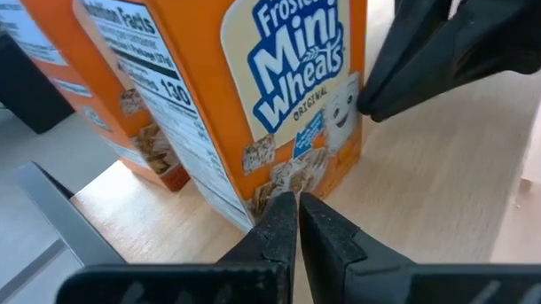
If I'm looking through this camera, how far away is the point at (19, 12)? [centimeters] Number only.
9.0
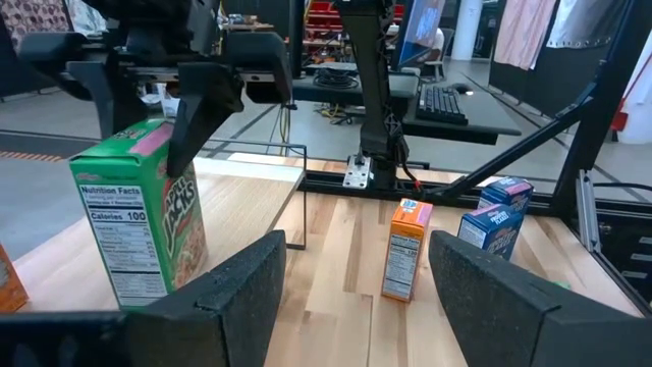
If I'm looking through this camera, how far away is the point at (34, 244)? [centimeters] Number only.
182.1
